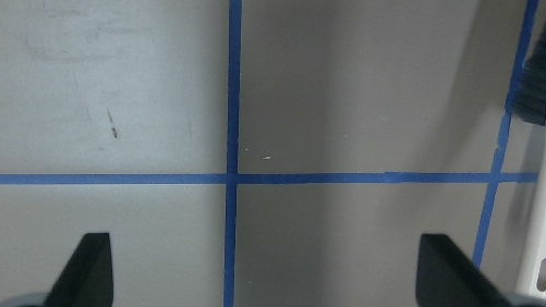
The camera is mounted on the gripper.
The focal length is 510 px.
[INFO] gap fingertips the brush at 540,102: 0.351 meters
